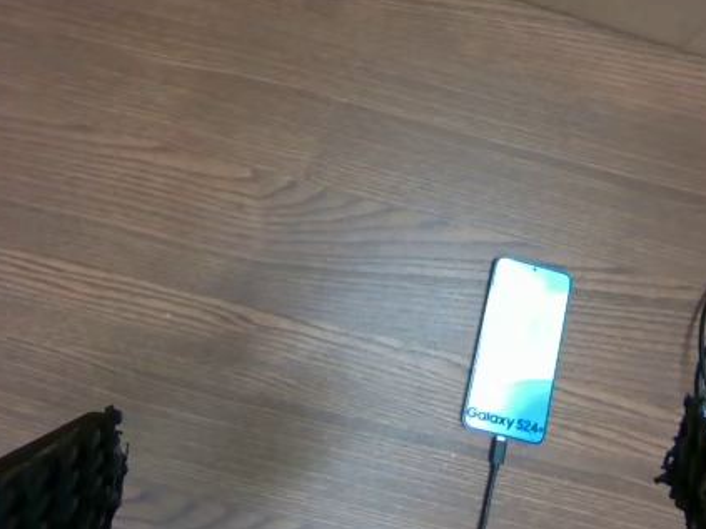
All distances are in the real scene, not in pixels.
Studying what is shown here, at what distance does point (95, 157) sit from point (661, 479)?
588 mm

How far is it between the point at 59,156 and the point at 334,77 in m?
0.259

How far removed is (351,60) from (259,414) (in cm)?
34.2

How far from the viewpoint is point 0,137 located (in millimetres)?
490

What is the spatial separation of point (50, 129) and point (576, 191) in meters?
0.494

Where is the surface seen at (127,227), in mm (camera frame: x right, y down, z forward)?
(-197, -32, 484)

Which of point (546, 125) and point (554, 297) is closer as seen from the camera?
point (554, 297)

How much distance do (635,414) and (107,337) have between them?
474 mm

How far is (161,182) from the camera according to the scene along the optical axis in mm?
493

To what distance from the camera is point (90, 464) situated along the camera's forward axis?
0.082 m

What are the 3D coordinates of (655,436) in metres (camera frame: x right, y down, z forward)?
(0.279, 0.159, 0.487)

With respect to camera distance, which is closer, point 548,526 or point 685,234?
point 548,526

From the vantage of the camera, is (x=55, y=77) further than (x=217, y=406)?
Yes

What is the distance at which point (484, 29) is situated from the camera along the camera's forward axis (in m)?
0.547

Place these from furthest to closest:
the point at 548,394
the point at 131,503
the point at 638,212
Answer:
the point at 638,212 → the point at 548,394 → the point at 131,503

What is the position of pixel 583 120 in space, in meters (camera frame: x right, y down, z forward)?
(0.235, -0.147, 0.537)

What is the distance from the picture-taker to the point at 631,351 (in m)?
0.499

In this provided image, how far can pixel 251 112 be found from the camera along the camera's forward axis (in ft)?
1.678

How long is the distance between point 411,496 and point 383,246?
8.61 inches

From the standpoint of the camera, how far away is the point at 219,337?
1.554 feet

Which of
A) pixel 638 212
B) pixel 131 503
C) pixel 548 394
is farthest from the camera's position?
pixel 638 212

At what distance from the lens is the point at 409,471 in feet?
1.530

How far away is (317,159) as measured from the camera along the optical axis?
508mm
